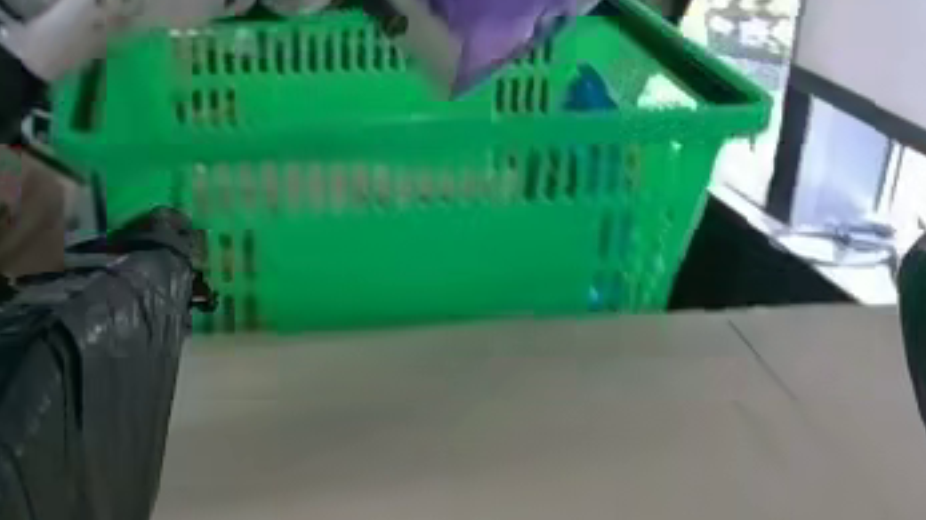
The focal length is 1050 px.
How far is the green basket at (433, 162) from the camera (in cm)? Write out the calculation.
True size ~ 34.6 cm
Endpoints: (102, 182), (718, 146)
Size in the image = sqrt((718 - 102)**2 + (182 - 146)**2) = 617 px
Distance = focal length * true size / size in the image = 1050 * 34.6 / 617 = 58.9 cm
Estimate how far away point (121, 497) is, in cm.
8.0
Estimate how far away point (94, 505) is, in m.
0.075
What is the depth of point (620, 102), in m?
0.743
